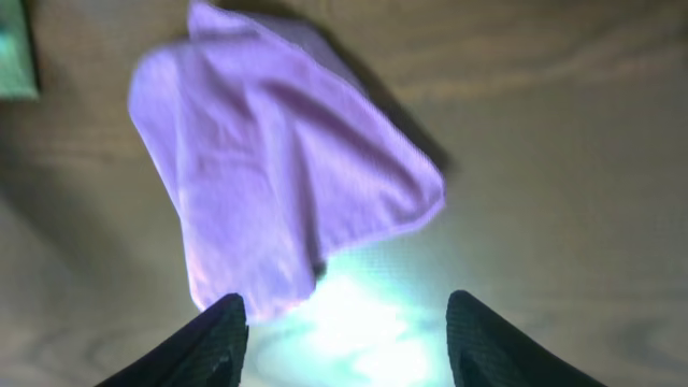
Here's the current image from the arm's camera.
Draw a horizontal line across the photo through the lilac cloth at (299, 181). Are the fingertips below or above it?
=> below
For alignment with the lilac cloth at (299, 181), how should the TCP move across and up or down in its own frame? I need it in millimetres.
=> 38 millimeters to the left, then 47 millimeters down
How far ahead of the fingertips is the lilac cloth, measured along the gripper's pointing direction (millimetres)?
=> 209 millimeters
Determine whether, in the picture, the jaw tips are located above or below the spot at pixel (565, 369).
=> above
